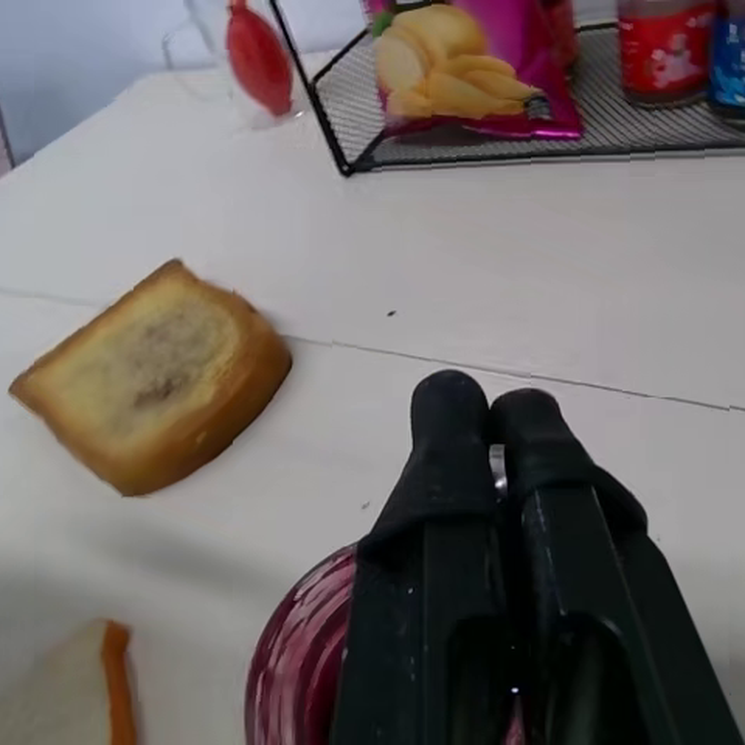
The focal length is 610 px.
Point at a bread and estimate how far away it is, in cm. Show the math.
Location: (160, 381)
Edges: (77, 457), (237, 296)
Size in pixels = sqrt((237 - 77)^2 + (457 - 296)^2) = 227 px
Real size: about 10.4 cm
Depth = focal length * real size / size in pixels = 610 * 10.4 / 227 = 27.9 cm
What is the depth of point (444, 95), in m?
0.358
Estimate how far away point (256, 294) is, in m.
0.346
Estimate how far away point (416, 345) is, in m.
0.277
